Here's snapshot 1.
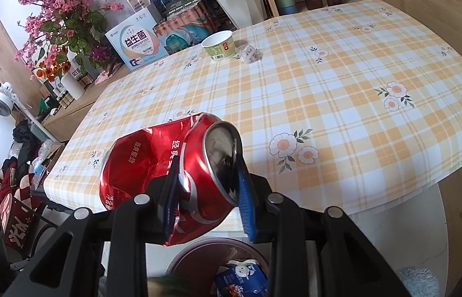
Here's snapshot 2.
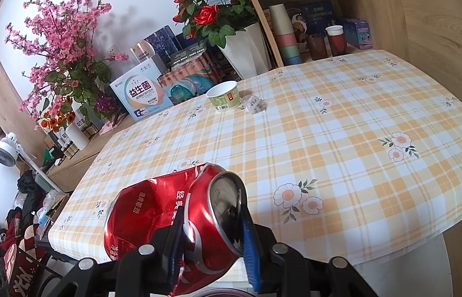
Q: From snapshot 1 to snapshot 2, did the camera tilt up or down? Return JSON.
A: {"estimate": "up"}
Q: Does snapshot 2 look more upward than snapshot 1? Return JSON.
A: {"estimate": "yes"}
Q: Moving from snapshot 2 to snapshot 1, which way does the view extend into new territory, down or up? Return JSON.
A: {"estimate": "down"}
